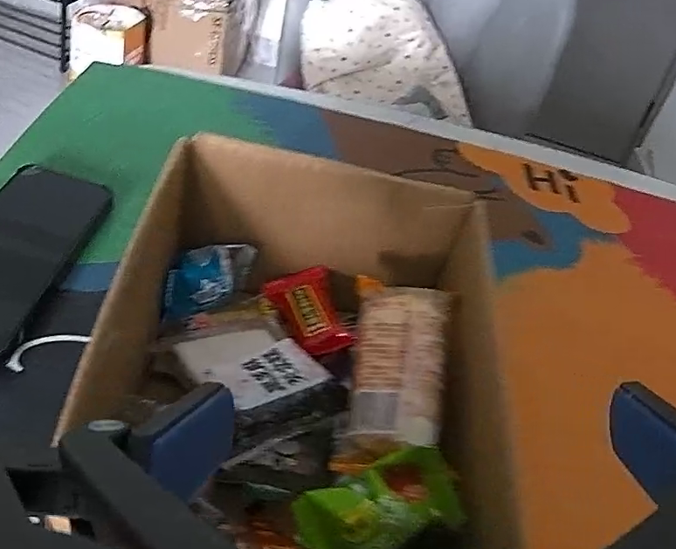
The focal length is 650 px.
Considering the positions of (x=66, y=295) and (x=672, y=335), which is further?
(x=672, y=335)

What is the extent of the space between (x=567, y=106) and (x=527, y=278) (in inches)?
70.40

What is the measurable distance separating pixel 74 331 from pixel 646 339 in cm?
37.5

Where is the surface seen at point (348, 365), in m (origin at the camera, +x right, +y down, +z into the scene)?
(0.004, 0.042, 0.302)

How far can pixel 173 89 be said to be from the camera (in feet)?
1.759

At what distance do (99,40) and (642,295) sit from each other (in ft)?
5.153

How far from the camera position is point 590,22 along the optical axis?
1.823 metres

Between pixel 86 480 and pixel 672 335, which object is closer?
pixel 86 480

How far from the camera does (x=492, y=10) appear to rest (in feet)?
3.294

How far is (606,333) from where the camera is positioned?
16.68 inches

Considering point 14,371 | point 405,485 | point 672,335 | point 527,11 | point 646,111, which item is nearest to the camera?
point 405,485

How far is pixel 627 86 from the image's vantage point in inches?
76.28

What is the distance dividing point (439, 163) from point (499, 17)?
0.602 m

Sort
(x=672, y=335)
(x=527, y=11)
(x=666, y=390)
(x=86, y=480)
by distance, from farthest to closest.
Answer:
(x=527, y=11)
(x=672, y=335)
(x=666, y=390)
(x=86, y=480)

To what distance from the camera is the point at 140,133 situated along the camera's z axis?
1.569ft

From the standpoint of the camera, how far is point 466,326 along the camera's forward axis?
0.964ft

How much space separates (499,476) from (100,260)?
26.8 centimetres

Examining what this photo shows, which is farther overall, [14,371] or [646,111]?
[646,111]

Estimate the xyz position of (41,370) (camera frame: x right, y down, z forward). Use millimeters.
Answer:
(-157, 51, 315)

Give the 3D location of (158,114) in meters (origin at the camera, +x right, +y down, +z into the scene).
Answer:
(-0.147, -0.126, 0.502)

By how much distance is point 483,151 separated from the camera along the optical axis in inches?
22.25

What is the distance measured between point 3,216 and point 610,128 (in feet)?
6.838

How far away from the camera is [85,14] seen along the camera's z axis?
5.285ft
